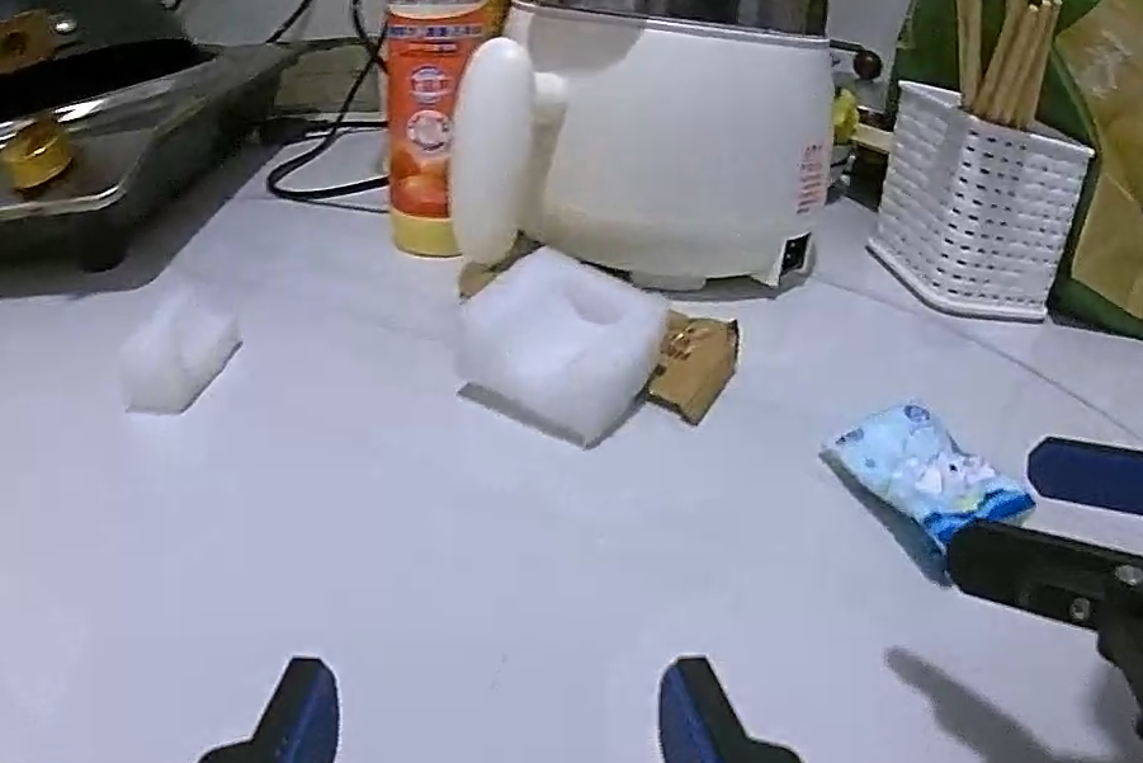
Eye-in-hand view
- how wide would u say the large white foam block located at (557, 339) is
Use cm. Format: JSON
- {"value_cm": 7.0}
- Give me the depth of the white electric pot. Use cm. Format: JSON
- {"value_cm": 31.2}
